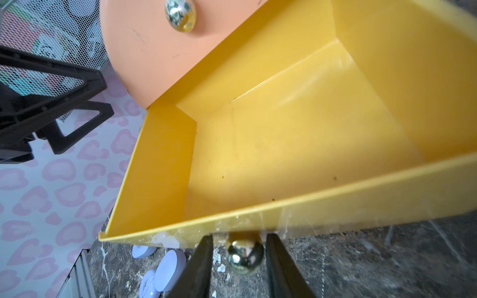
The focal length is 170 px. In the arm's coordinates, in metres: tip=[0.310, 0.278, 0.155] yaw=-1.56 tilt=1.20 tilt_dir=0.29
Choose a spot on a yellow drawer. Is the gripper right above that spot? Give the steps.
Yellow drawer: at (313, 131)
Spot straight below the gripper: (237, 244)
Error right in the picture ≈ 0.054 m
Error up in the picture ≈ 0.080 m
Picture right, in the arm's axes = (cos(yaw), sin(yaw)) = (cos(-1.56), sin(-1.56)) = (0.011, -1.000)
Picture up, in the arm's axes = (-sin(yaw), cos(yaw)) = (1.000, 0.011)
Move = error right · picture right + error up · picture up = 0.054 · (0.011, -1.000) + 0.080 · (1.000, 0.011) = (0.081, -0.053) m
New position = tip + move = (0.310, 0.278) + (0.081, -0.053) = (0.391, 0.225) m
Distance to move = √(0.081² + (-0.053)²) = 0.097 m
Lined up (within 0.02 m)? 0.097 ≥ 0.02, so no
